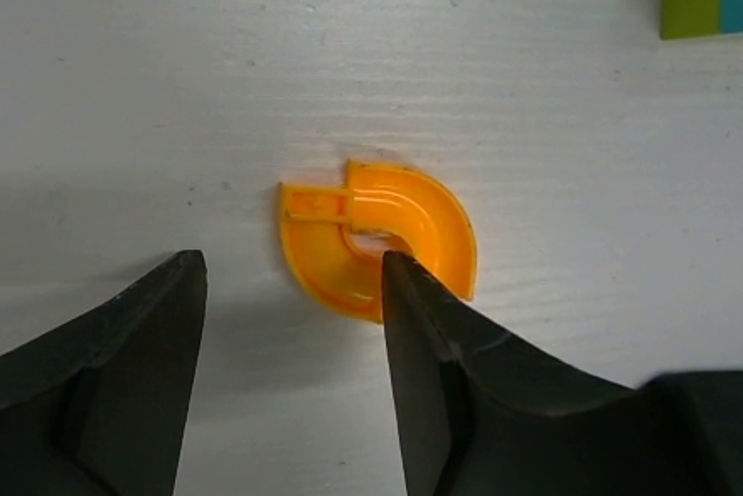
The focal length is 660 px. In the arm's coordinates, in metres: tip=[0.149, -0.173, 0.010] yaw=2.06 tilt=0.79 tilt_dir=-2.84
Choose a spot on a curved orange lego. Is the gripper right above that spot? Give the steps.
Curved orange lego: pixel (378, 237)
Where the gripper would land: (299, 260)
Offset right in the picture ≈ 0.020 m
Offset up in the picture ≈ 0.004 m
Picture right, in the arm's axes = (cos(yaw), sin(yaw)) = (cos(2.06), sin(2.06)) = (-0.470, 0.883)
Picture up, in the arm's axes = (-sin(yaw), cos(yaw)) = (-0.883, -0.470)
Move = offset right * picture right + offset up * picture up = 0.020 * (-0.470, 0.883) + 0.004 * (-0.883, -0.470) = (-0.013, 0.016) m
New position = tip + move = (0.149, -0.173) + (-0.013, 0.016) = (0.136, -0.157) m
Length of the move = sqrt((-0.013)^2 + 0.016^2) = 0.021 m
Lined up (within 0.02 m)? 0.021 >= 0.02, so no
